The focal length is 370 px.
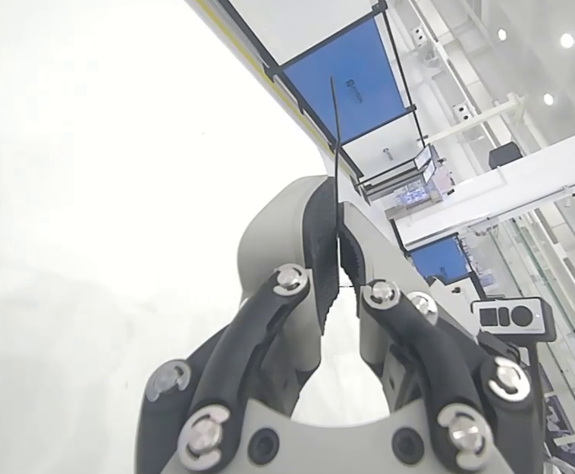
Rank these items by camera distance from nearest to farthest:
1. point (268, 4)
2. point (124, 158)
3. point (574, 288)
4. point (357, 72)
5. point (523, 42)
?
point (124, 158)
point (268, 4)
point (357, 72)
point (523, 42)
point (574, 288)

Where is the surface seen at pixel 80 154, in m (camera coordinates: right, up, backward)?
(-0.123, 0.051, -0.220)

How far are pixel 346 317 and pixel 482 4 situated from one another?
5.691 meters

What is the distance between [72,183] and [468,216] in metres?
3.815

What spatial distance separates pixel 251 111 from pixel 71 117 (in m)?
0.297

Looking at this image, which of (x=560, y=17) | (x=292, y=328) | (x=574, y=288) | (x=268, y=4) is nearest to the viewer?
(x=292, y=328)

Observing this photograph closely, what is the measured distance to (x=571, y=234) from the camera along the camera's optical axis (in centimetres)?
441.1

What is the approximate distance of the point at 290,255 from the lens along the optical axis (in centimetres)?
10.4

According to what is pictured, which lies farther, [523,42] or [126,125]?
[523,42]

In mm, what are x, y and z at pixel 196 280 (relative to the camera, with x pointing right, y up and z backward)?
(-66, -32, -273)

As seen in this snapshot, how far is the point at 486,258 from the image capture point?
16.301ft

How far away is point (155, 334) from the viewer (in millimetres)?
224

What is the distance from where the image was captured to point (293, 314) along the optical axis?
0.304ft

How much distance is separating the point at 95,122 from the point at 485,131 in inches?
212.24

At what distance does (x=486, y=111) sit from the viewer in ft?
14.383

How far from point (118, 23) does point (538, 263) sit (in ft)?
19.120

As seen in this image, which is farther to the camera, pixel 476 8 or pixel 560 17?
pixel 476 8

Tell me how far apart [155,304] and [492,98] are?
566.8 cm

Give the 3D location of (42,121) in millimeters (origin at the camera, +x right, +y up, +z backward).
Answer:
(-136, 65, -205)

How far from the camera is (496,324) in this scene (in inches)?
11.80

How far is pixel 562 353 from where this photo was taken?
14.794 feet

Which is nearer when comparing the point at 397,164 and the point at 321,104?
the point at 321,104

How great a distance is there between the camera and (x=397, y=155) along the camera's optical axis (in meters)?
4.134
